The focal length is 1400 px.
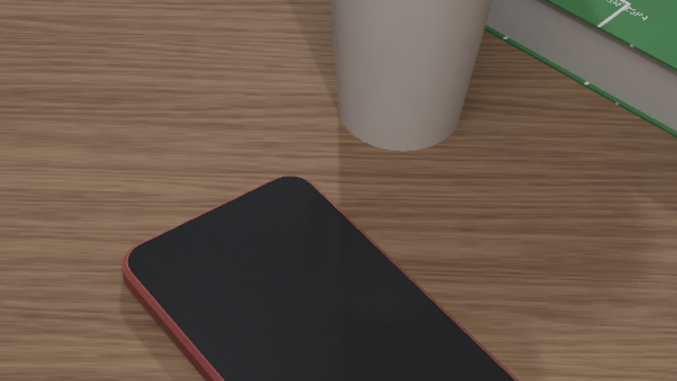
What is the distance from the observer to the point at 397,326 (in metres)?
0.439

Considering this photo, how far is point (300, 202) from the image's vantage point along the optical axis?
0.477 m

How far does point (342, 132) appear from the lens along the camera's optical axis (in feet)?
1.692

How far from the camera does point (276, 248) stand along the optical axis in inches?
18.15

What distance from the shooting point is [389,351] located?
432 mm

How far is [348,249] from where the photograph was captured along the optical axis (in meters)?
0.462

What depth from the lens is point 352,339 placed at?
0.435 meters

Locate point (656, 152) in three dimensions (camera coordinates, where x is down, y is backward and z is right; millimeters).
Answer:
(-14, -516, 116)

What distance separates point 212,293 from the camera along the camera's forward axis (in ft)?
1.461

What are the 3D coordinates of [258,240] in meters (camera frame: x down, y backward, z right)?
(0.017, -0.463, -0.027)

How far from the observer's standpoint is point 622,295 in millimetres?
465

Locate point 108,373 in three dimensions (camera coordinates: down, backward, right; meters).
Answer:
(0.057, -0.430, -0.072)
